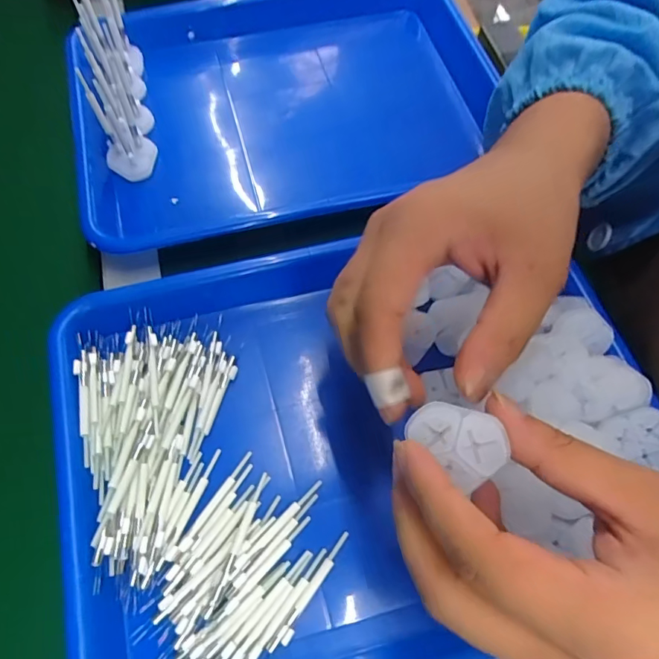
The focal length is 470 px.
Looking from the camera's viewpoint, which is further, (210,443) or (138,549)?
(210,443)

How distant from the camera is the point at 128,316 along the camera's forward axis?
11.49 inches

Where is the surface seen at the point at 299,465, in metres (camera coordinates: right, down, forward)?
(-0.018, 0.080, 0.271)

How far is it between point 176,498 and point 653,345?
29.2 cm

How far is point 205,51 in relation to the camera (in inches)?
17.18

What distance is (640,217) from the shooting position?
327mm

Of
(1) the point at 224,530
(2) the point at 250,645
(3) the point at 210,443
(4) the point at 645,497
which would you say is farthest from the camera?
(3) the point at 210,443

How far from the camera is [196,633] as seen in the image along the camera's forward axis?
0.724 ft

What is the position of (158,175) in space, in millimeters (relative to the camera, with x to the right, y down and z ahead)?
(-133, -117, 364)

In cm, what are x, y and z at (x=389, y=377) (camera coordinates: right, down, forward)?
(2.4, 2.1, 20.0)

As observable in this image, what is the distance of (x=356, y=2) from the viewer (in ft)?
1.520

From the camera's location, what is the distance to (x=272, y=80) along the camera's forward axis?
16.88 inches

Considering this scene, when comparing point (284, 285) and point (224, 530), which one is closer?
point (224, 530)

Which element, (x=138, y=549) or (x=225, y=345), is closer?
(x=138, y=549)

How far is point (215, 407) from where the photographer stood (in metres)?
0.281

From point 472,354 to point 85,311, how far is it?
0.740 feet

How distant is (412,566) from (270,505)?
0.342 feet

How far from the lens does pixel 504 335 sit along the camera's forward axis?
19.8 cm

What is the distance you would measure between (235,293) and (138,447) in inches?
4.53

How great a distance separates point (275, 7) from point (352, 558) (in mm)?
458

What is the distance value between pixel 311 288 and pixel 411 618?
20.4 centimetres

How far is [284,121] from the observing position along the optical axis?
0.404 metres

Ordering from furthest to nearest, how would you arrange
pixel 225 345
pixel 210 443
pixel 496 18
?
pixel 496 18
pixel 225 345
pixel 210 443
